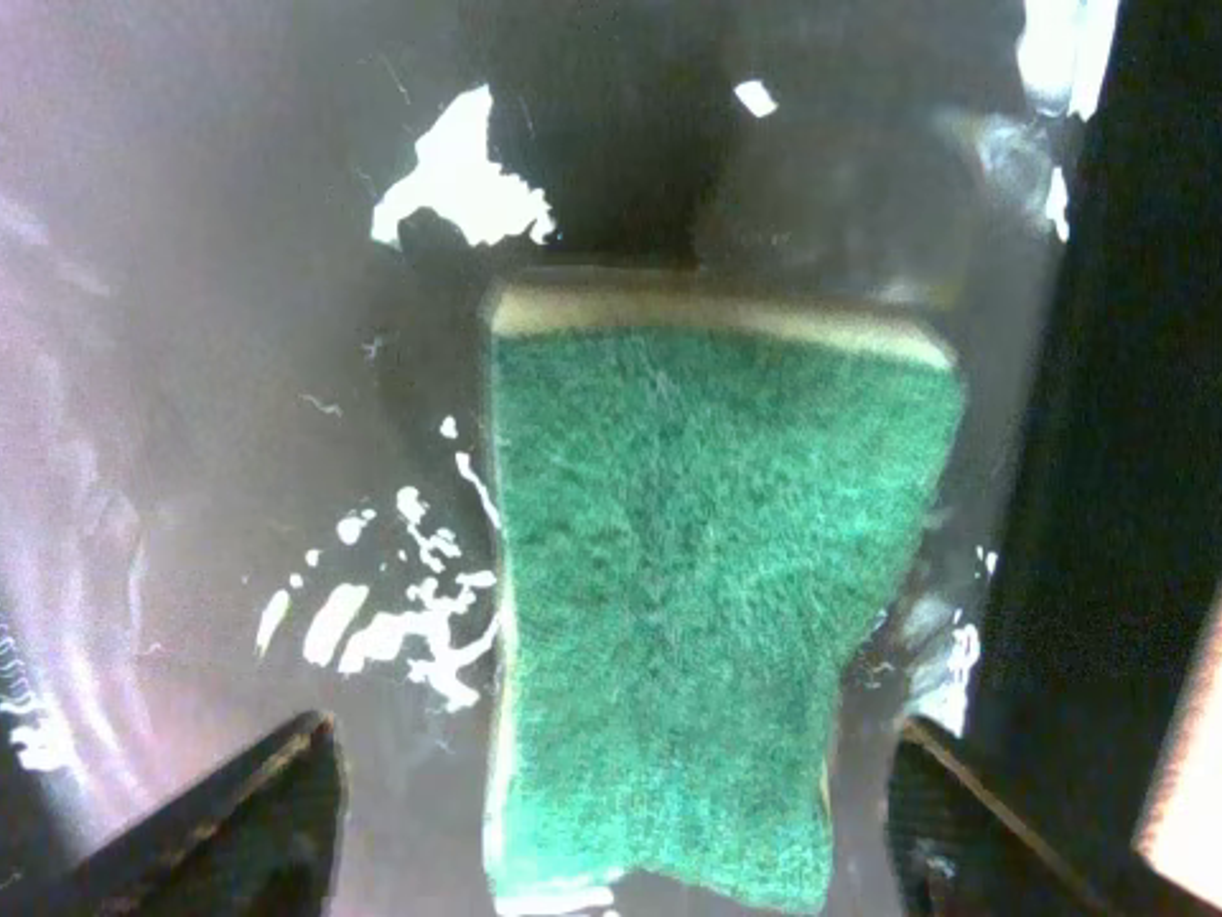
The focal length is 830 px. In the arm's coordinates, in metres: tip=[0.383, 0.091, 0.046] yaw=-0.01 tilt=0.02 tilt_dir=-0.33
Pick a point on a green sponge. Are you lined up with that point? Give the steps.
Green sponge: at (696, 497)
Going straight down, the gripper lands at: (608, 649)
Gap right in the picture ≈ 0.011 m
Gap up in the picture ≈ 0.023 m
Picture right, in the arm's axes = (cos(yaw), sin(yaw)) = (cos(-0.01), sin(-0.01)) = (1.000, -0.010)
Picture up, in the arm's axes = (-sin(yaw), cos(yaw)) = (0.010, 1.000)
Move = gap right * picture right + gap up * picture up = 0.011 * (1.000, -0.010) + 0.023 * (0.010, 1.000) = (0.011, 0.023) m
Goal = tip + move = (0.383, 0.091) + (0.011, 0.023) = (0.394, 0.114) m
Distance to move = sqrt(0.011^2 + 0.023^2) = 0.025 m
Lined up (within 0.02 m)? 0.025 >= 0.02, so no
